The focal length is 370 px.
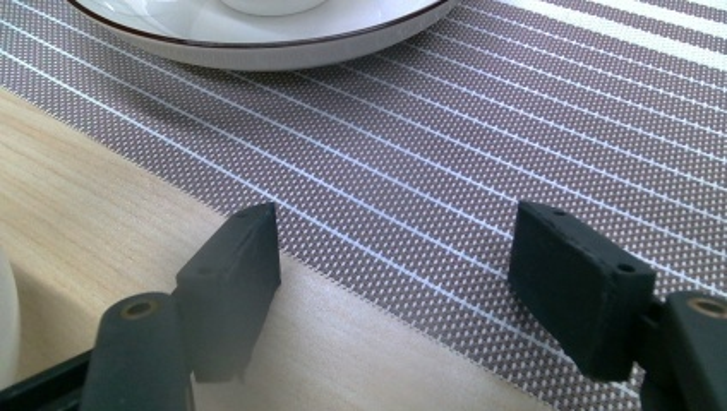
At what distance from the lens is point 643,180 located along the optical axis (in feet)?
0.403

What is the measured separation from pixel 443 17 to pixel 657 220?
117 mm

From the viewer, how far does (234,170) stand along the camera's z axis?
12.6 centimetres

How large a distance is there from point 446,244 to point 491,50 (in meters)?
0.093

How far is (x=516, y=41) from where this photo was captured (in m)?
0.159

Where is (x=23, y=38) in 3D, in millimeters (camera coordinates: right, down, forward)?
(-147, -72, 161)

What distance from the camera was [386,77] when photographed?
0.148 meters

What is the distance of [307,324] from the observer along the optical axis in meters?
0.100

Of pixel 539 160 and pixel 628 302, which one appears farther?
pixel 539 160

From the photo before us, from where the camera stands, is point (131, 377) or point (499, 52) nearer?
point (131, 377)

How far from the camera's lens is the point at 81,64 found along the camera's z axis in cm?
15.3

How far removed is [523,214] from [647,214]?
61mm

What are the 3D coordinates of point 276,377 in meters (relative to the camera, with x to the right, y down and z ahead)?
(-0.022, 0.044, 0.094)

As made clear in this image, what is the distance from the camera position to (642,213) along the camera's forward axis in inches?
4.60

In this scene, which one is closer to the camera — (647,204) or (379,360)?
(379,360)

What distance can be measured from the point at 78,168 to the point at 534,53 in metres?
0.179

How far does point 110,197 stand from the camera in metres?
0.120

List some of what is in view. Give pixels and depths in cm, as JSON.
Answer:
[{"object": "pale wooden table", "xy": [103, 213], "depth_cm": 11.8}]
